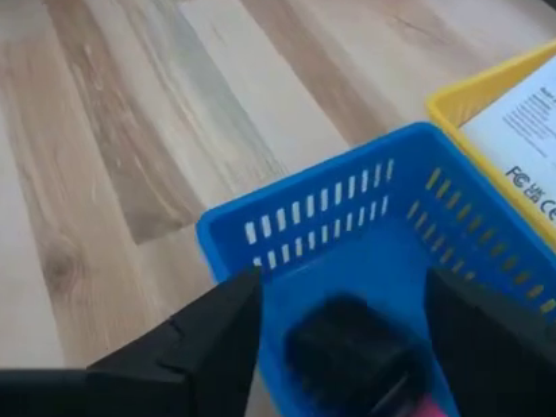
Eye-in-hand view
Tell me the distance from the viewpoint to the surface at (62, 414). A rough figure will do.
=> The camera is 4 cm from the surface at (62, 414).
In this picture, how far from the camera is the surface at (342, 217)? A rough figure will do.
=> About 21 cm.
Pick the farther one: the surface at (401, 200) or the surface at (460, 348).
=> The surface at (401, 200), by depth.
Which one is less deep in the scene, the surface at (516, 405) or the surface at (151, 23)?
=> The surface at (516, 405) is the nearer one.
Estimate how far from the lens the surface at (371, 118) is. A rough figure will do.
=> The camera is 27 cm from the surface at (371, 118).
